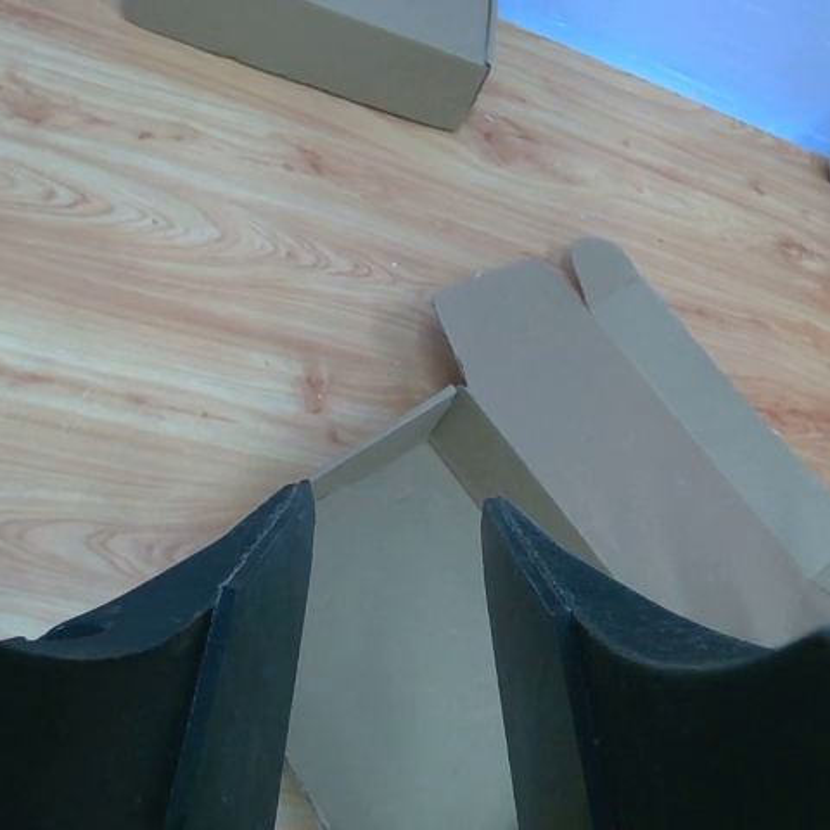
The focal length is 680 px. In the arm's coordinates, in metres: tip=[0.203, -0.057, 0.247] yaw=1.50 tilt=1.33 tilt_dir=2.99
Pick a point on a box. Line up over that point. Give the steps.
Box: at (412, 59)
Where the gripper would land: (251, 638)
Error right in the picture ≈ 0.061 m
Error up in the picture ≈ 0.397 m
Picture right, in the arm's axes = (cos(yaw), sin(yaw)) = (cos(1.50), sin(1.50)) = (0.071, 0.997)
Picture up, in the arm's axes = (-sin(yaw), cos(yaw)) = (-0.997, 0.071)
Move = error right * picture right + error up * picture up = 0.061 * (0.071, 0.997) + 0.397 * (-0.997, 0.071) = (-0.391, 0.089) m
New position = tip + move = (0.203, -0.057) + (-0.391, 0.089) = (-0.188, 0.032) m
Distance to move = sqrt((-0.391)^2 + 0.089^2) = 0.401 m
Lined up already (within 0.02 m)? 0.401 >= 0.02, so no
